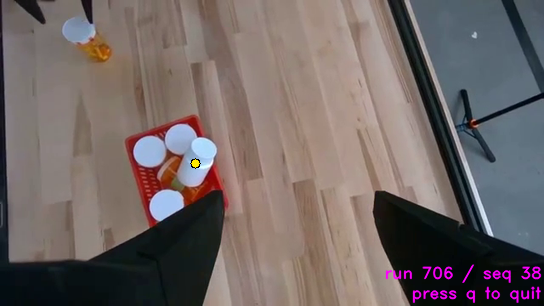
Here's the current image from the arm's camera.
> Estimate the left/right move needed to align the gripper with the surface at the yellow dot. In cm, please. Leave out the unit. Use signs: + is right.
-12.1
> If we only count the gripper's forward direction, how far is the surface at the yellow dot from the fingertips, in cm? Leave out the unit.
25.1
